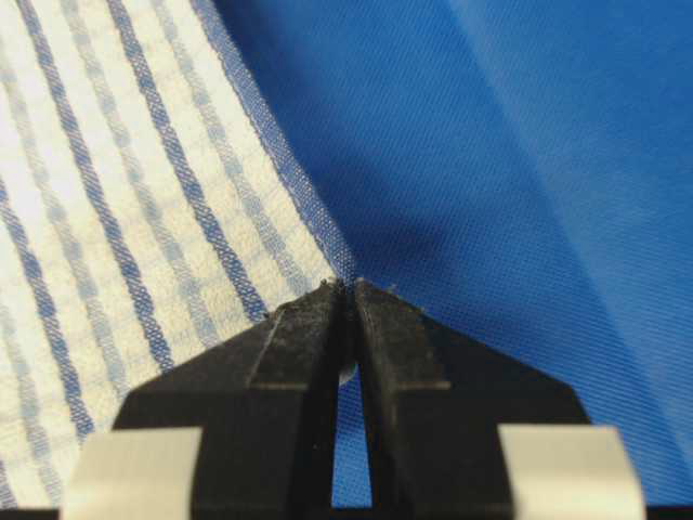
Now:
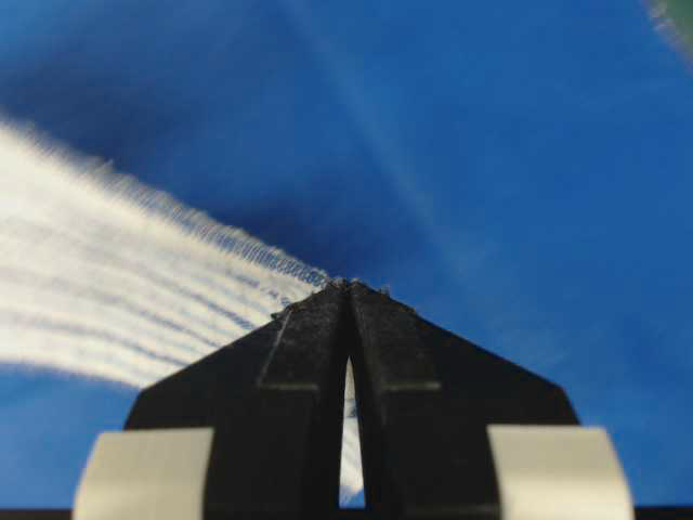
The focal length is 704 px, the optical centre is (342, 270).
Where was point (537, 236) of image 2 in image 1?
[614, 35]
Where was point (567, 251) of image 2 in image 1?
[659, 61]
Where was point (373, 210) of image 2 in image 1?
out of view
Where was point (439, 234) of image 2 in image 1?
[464, 20]
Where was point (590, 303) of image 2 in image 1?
[686, 140]
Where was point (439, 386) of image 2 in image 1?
on the gripper
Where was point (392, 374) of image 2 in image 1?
on the gripper
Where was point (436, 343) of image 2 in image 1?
on the gripper
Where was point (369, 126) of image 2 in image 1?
out of view
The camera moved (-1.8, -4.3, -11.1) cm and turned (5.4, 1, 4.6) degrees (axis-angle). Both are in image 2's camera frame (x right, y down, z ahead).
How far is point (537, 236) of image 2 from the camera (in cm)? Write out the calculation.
Match in image 1: (614, 35)
Lens distortion: small
Without the rotation = (614, 35) rotated by (-5.4, -1, -4.6) degrees = (576, 88)
Disparity in y = 88 - 236 = -148 px
Pixels from centre = 88 - 270 = -182 px
Depth = (focal length × move down - pixels from centre × move ahead) / disparity = (704 × (-4.3) - (-182) × (-11.1)) / (-148) = (-3027.2 - 2020.2) / (-148) = -5047.4 / (-148) = 34.1 cm
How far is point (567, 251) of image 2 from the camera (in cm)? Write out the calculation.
Match in image 1: (659, 61)
Lens distortion: small
Without the rotation = (659, 61) rotated by (-5.4, -1, -4.6) degrees = (622, 109)
Disparity in y = 109 - 251 = -142 px
Pixels from centre = 109 - 270 = -161 px
Depth = (focal length × move down - pixels from centre × move ahead) / disparity = (704 × (-4.3) - (-161) × (-11.1)) / (-142) = (-3027.2 - 1787.1) / (-142) = -4814.3 / (-142) = 33.9 cm
